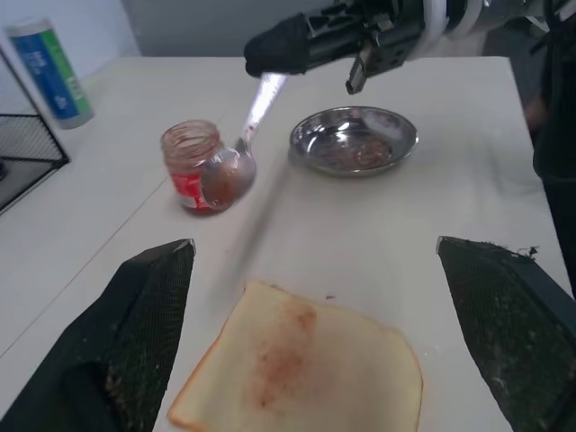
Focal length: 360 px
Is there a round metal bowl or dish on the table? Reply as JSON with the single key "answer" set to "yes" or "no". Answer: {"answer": "yes"}
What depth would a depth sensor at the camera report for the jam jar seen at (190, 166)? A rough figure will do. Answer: about 34 centimeters
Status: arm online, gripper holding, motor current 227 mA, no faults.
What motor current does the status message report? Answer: 227 mA
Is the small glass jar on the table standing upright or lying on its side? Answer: The glass jar is standing upright.
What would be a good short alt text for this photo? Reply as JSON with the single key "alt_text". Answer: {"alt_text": "A robot arm holds a spoon above a white table with a slice of bread, a jar and a metal bowl."}
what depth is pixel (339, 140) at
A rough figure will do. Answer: about 44 centimeters
